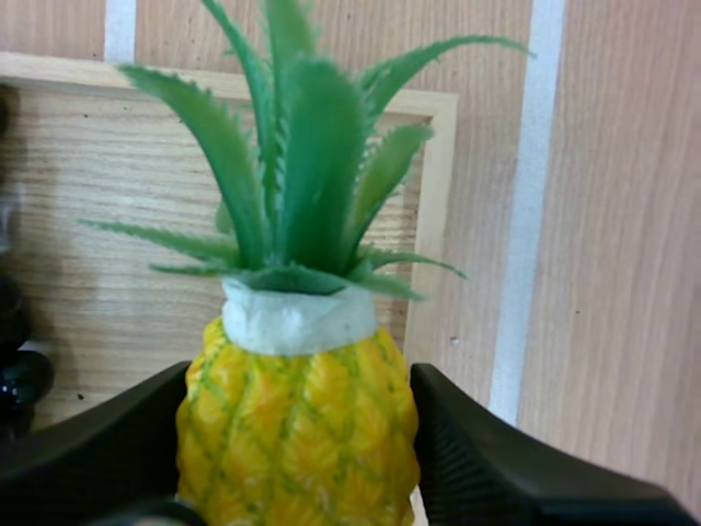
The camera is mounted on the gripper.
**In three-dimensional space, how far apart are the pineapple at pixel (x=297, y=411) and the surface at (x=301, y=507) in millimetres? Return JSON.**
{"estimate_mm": 18}

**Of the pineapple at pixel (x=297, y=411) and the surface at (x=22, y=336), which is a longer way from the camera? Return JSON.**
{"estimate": "surface at (x=22, y=336)"}

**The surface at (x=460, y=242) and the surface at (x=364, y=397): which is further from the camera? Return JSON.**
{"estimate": "surface at (x=460, y=242)"}

